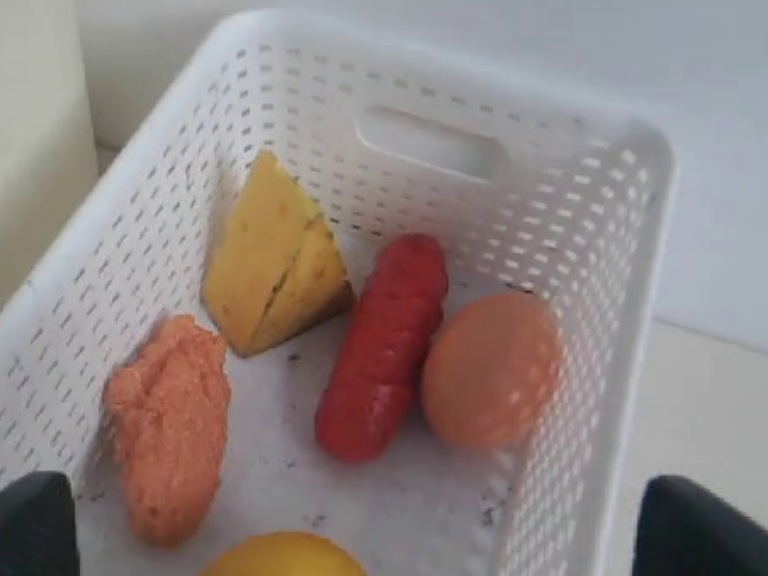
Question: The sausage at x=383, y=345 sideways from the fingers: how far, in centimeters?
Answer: right by 1.2 cm

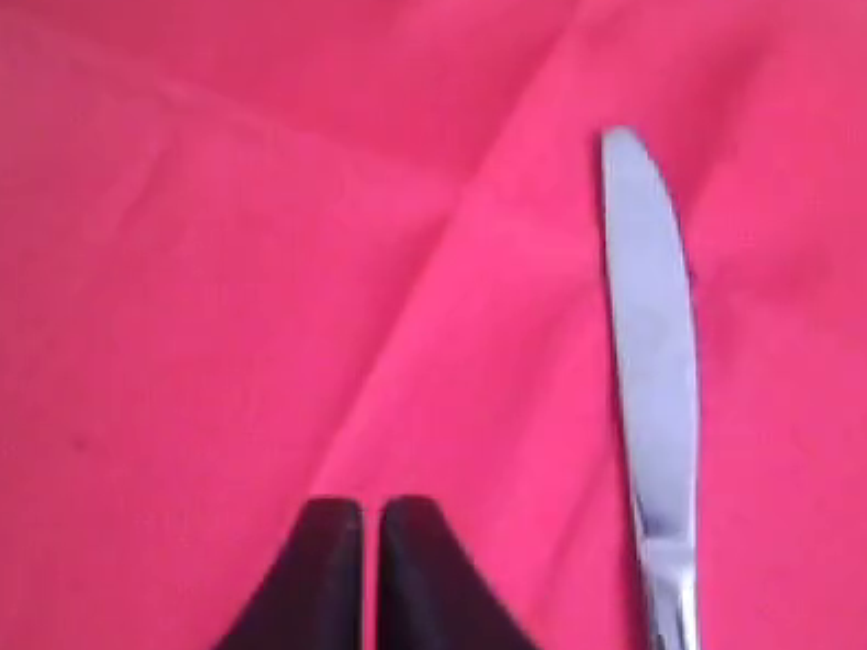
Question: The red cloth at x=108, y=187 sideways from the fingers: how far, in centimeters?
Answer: left by 6.2 cm

